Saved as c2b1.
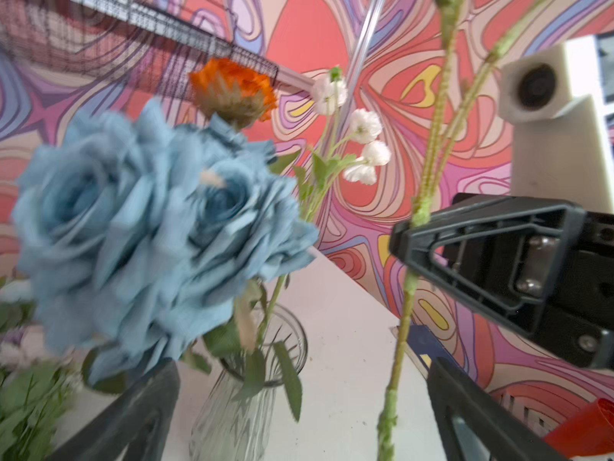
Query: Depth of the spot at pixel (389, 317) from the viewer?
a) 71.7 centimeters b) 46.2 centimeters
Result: a
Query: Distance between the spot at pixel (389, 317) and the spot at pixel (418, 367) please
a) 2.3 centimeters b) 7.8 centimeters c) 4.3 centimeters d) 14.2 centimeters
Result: d
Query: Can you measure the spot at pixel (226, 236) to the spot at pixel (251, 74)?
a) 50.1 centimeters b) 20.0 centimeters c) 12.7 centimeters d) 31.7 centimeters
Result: b
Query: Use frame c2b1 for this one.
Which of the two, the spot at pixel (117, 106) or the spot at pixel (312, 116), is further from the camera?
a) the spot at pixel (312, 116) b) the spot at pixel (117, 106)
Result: a
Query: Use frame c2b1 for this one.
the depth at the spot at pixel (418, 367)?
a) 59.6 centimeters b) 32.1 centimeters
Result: a
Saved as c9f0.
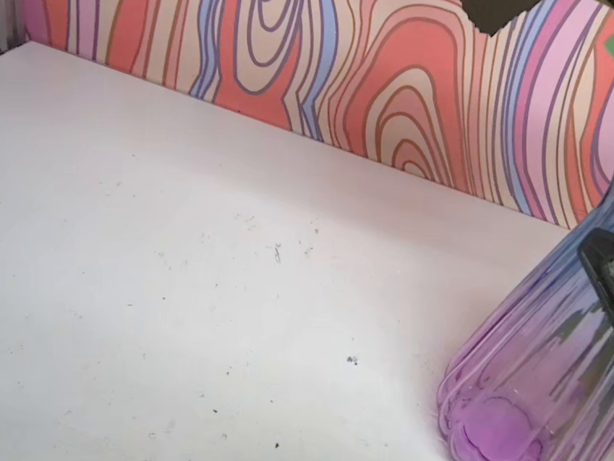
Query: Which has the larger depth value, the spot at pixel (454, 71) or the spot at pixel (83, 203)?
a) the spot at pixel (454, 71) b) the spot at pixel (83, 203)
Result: a
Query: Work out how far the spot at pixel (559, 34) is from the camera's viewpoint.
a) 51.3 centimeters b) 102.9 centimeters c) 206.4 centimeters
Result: a
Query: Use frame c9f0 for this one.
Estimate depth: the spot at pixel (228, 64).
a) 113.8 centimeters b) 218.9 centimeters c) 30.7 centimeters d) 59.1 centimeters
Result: d
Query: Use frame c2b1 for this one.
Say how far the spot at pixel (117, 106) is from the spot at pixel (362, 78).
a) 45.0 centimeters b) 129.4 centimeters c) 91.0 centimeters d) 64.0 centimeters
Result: d
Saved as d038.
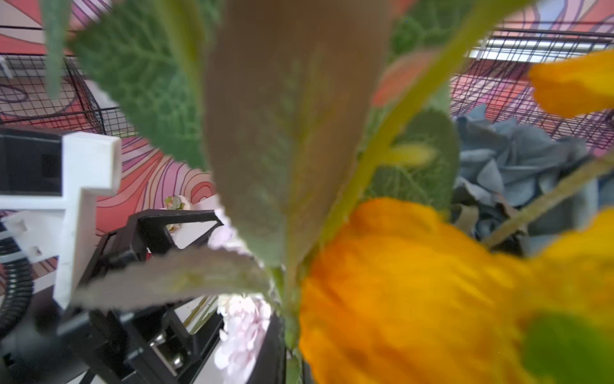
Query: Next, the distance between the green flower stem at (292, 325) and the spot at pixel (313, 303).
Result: 1.5 centimeters
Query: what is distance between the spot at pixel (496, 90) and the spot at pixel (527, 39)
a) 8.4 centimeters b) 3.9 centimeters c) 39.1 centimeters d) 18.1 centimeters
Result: a
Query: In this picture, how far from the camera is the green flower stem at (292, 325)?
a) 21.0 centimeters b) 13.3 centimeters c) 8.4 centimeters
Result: c
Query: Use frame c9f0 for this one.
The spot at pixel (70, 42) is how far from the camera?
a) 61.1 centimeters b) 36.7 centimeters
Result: a
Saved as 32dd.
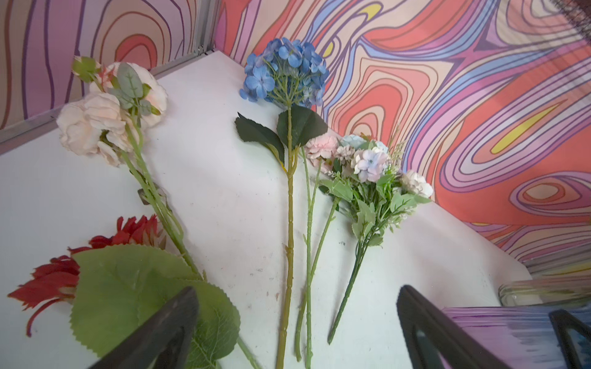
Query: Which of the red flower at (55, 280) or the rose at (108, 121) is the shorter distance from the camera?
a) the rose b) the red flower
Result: b
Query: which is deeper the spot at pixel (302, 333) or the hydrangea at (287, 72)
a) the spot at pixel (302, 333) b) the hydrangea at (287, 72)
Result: b
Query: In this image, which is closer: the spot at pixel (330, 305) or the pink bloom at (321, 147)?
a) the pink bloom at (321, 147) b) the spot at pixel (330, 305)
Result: b
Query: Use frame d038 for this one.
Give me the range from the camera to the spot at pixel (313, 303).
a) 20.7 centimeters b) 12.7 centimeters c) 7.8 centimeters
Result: c
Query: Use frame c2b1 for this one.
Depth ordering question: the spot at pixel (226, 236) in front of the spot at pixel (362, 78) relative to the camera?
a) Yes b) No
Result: a
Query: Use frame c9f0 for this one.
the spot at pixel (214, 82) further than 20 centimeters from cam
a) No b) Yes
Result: b
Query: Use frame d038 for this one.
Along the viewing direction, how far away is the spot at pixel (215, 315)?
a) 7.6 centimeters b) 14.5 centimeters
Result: b
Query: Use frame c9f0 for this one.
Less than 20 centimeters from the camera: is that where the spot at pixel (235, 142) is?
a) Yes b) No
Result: b
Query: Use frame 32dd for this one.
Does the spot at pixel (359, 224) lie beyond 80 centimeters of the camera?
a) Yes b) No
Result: b
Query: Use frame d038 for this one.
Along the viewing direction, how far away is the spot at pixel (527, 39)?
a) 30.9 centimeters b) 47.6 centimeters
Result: a
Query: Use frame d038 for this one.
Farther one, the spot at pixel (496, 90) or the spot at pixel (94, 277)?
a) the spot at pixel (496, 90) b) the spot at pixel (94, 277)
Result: a
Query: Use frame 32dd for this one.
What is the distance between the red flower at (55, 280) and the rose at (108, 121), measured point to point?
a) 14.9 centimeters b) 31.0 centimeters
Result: a
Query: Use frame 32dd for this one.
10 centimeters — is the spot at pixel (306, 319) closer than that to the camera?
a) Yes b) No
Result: b
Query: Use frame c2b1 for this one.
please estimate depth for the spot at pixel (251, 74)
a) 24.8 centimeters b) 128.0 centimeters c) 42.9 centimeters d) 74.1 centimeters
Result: a
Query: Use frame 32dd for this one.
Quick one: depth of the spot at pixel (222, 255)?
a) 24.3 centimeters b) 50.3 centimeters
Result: a
